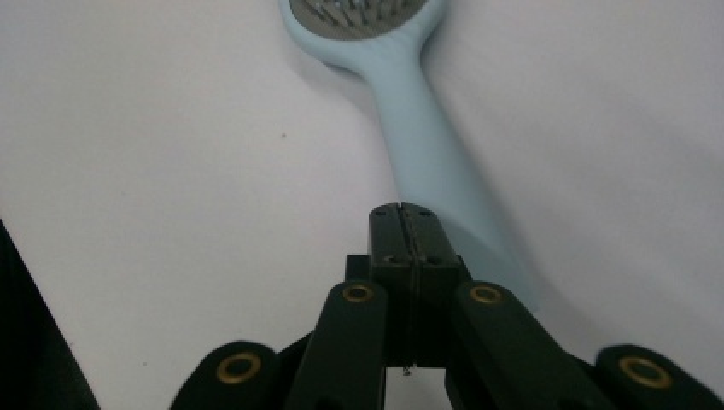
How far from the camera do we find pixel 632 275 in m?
0.12

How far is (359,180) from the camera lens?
0.15m

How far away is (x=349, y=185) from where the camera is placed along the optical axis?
0.488 ft

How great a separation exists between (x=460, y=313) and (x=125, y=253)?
15.2 centimetres

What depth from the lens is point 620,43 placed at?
145 millimetres

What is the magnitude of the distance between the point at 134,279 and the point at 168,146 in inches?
2.39

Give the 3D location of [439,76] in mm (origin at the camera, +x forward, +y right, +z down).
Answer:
(155, 33, -54)

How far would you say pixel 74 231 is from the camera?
16.7 cm

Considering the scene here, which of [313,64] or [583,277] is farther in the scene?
[313,64]

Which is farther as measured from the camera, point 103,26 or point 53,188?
point 103,26

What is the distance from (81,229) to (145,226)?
0.03 metres

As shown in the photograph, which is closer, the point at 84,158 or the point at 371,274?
the point at 371,274

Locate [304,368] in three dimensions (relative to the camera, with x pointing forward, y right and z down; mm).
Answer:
(52, -8, 23)

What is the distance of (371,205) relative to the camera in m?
0.14

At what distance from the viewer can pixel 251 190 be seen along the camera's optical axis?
6.15 inches

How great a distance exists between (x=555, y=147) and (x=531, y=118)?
0.01 m

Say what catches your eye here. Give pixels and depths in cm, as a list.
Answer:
- handle [434, 161]: 11.0 cm

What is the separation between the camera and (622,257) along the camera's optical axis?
0.405 feet
